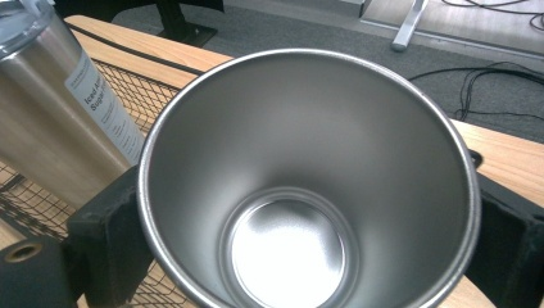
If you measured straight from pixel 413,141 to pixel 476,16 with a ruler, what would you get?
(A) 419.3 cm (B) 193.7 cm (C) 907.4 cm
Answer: (B) 193.7 cm
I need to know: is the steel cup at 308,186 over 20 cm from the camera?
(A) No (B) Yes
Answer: (A) No
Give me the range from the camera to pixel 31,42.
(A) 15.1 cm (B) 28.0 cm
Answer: (A) 15.1 cm
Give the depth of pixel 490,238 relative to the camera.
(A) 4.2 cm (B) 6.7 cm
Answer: (B) 6.7 cm
